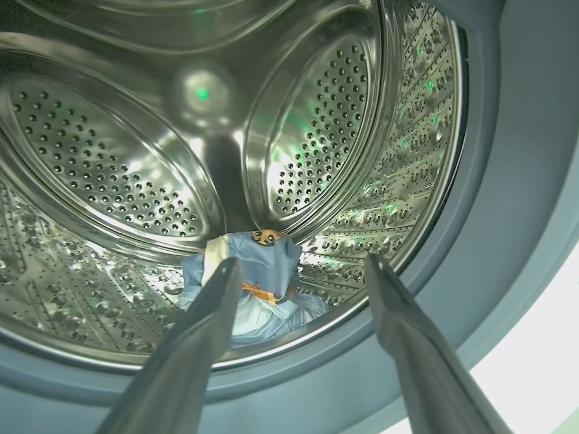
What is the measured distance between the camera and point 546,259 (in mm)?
134

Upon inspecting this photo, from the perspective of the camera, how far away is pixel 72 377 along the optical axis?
0.662 feet

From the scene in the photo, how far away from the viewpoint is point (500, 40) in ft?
0.391

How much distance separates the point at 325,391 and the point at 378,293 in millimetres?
156

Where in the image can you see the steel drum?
(99,148)

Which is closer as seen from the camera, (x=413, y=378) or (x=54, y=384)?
(x=413, y=378)

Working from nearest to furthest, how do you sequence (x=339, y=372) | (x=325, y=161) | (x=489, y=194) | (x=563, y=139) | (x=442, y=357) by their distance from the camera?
(x=442, y=357) → (x=563, y=139) → (x=489, y=194) → (x=339, y=372) → (x=325, y=161)

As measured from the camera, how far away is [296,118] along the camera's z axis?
413mm

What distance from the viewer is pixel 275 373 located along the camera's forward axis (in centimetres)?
23.3

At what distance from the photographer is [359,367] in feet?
0.685

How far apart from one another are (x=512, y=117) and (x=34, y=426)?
280mm

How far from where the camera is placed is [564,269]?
0.150 meters

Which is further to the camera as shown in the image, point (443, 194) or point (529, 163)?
point (443, 194)

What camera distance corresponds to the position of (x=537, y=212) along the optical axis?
0.422 feet

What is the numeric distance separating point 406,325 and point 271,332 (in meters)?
0.231

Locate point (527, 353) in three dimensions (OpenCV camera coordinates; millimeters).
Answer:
(155, 89, 190)

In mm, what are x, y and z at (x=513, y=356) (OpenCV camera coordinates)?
(144, 90, 189)

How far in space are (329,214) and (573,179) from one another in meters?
0.372

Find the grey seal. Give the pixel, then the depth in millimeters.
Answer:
[507, 180], 140 millimeters
